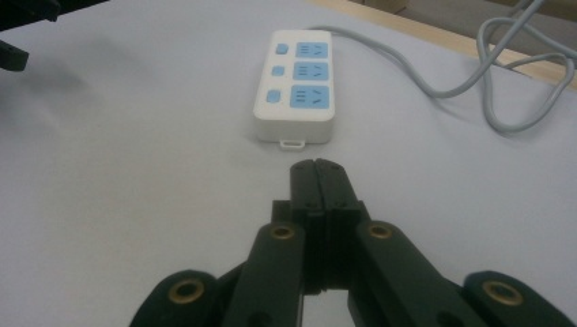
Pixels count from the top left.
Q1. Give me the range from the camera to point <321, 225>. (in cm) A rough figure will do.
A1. Seen from the camera, point <321, 225> lies at a depth of 8 centimetres.

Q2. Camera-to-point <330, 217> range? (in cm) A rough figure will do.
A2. The camera is separated from point <330, 217> by 8 centimetres.

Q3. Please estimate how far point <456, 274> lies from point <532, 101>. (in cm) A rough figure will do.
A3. From point <456, 274> to point <532, 101> it is 23 centimetres.

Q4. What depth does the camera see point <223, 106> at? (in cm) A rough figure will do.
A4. The image puts point <223, 106> at a depth of 31 centimetres.

